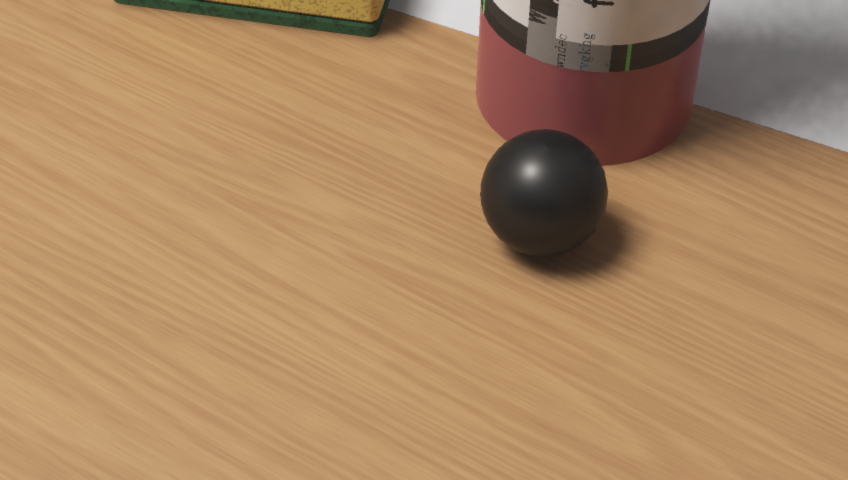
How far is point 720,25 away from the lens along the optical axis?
0.639 m

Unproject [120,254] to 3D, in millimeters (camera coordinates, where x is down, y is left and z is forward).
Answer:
(5, 96, 546)

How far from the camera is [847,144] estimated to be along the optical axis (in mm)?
592

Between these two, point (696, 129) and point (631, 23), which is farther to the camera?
point (696, 129)

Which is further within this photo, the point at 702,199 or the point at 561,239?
the point at 702,199

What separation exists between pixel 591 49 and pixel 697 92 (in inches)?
3.04

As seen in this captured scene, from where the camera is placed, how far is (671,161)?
1.915 ft

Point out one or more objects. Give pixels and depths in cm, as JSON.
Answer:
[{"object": "ball", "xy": [544, 193], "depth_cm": 52.1}]

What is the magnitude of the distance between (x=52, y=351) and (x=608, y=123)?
0.632 ft

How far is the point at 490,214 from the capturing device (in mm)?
534

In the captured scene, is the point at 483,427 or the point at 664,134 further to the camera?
the point at 664,134

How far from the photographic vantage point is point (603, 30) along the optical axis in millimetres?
541

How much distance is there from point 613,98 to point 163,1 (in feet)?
0.584

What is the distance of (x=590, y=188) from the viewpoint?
0.526 metres

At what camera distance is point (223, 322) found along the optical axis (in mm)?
526

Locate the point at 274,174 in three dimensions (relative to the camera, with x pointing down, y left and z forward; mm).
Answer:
(-22, 50, 575)

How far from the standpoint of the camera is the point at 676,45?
556mm

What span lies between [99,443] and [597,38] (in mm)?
197
